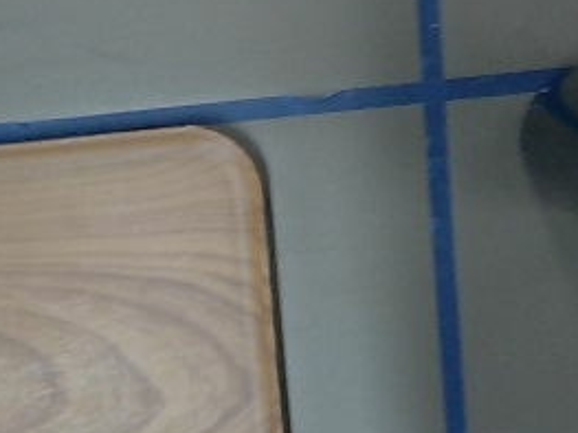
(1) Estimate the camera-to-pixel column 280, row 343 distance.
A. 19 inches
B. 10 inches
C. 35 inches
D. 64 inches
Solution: A. 19 inches
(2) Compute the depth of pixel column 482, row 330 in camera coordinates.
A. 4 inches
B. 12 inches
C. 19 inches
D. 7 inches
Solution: C. 19 inches
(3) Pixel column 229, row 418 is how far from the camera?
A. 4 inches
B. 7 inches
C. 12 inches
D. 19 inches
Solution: D. 19 inches
